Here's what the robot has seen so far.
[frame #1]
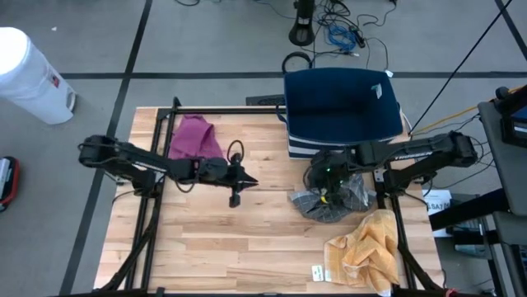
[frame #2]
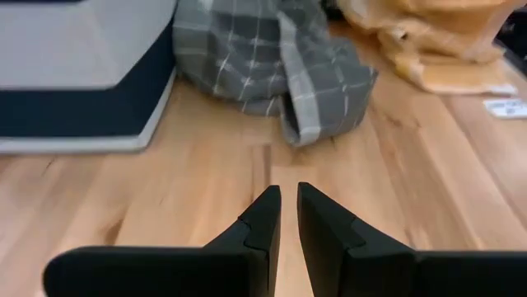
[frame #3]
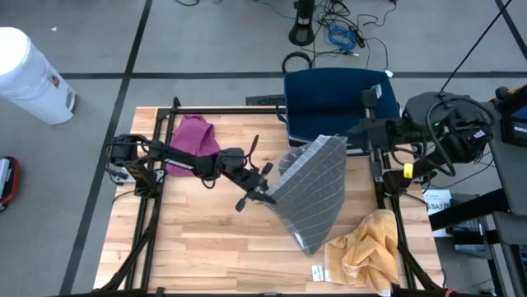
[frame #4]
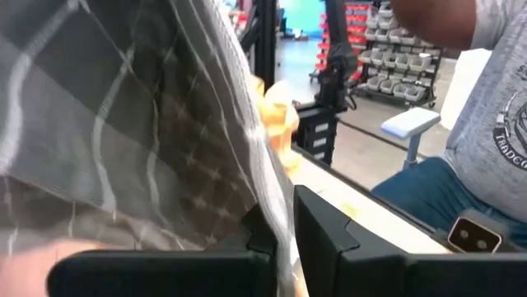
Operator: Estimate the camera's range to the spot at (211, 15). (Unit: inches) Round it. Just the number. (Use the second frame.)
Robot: 12
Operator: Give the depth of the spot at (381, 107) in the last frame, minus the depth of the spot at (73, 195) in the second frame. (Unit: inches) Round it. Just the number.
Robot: 108
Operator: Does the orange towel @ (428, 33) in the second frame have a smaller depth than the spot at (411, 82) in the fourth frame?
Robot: Yep
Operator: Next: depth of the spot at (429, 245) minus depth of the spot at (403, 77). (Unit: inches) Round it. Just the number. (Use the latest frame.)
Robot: -110
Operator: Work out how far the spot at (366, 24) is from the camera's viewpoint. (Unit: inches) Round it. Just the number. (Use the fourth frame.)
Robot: 126
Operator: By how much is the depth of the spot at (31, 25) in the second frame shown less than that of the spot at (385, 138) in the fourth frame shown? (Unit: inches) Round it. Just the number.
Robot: 83
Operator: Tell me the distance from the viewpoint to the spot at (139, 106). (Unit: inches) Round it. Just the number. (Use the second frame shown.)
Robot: 11
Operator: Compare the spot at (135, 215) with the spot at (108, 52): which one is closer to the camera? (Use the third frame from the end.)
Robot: spot at (108, 52)
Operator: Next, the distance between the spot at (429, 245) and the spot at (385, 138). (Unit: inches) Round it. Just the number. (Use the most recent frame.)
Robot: 84
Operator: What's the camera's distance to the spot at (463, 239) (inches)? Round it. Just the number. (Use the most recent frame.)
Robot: 12
